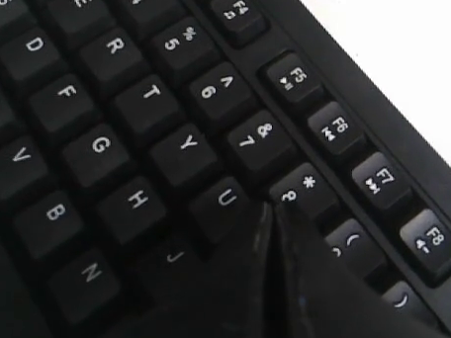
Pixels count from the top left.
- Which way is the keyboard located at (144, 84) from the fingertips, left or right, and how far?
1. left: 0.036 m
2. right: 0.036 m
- 1
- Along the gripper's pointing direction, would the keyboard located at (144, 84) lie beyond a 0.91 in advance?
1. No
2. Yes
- 2
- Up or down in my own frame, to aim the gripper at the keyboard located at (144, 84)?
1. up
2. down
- 1
